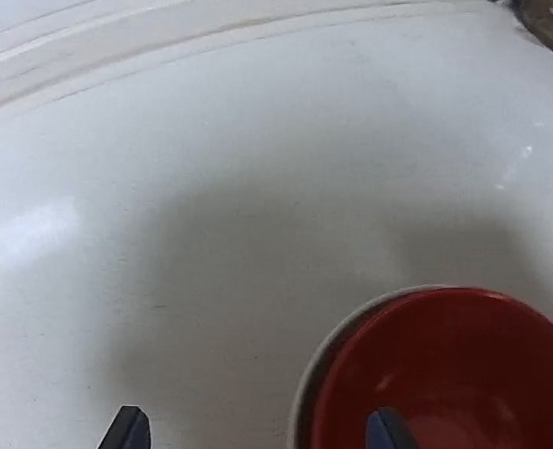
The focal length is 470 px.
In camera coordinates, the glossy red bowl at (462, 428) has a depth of 17.8 cm.
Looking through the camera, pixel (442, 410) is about 18.1 cm away.
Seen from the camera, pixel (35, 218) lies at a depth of 27.6 cm.
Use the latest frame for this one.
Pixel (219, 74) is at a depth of 37.8 cm.
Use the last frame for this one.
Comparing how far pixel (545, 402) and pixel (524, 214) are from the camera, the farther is pixel (524, 214).
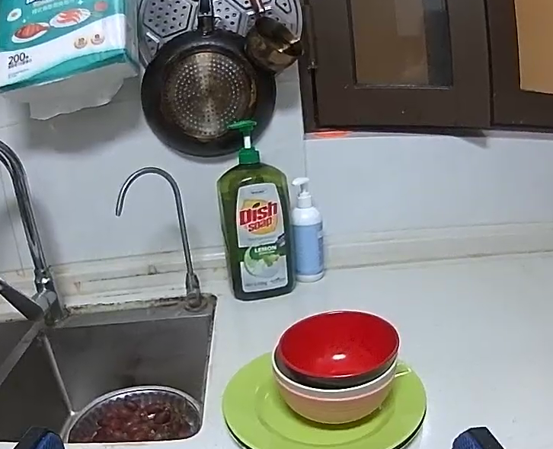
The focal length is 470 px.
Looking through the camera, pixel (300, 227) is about 78.9 cm away.
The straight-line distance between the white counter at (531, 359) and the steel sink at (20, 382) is 76.2 cm.
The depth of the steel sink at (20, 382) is 64.4 cm.
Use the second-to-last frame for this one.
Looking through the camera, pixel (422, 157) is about 33.6 cm away.
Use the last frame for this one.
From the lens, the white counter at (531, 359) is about 52.5 cm away.
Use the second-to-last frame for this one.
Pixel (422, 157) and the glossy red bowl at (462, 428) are 21.1 cm apart.
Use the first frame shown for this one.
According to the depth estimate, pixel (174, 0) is 37.9 cm from the camera.
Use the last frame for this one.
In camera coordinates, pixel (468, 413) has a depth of 44.2 cm.
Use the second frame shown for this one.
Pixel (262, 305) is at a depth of 74.2 cm.
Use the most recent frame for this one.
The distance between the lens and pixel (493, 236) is 87.7 cm.
